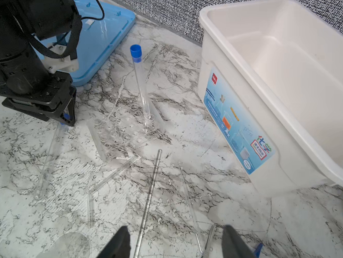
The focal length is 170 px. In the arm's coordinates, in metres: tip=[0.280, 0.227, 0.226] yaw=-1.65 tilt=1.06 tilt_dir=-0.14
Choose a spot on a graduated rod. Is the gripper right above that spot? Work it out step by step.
Graduated rod: at (147, 207)
Where the gripper would land: (161, 251)
Offset right in the image ~ -0.026 m
Offset up in the image ~ 0.060 m
Image right, in the arm's axes = (cos(yaw), sin(yaw)) = (cos(-1.65), sin(-1.65)) = (-0.079, -0.997)
Image up, in the arm's axes = (-sin(yaw), cos(yaw)) = (0.997, -0.079)
Move = offset right * image right + offset up * image up = -0.026 * (-0.079, -0.997) + 0.060 * (0.997, -0.079) = (0.062, 0.021) m
New position = tip + move = (0.280, 0.227) + (0.062, 0.021) = (0.342, 0.248) m
Length of the move = sqrt(0.062**2 + 0.021**2) = 0.065 m
Lined up (within 0.02 m)? 0.065 >= 0.02, so no
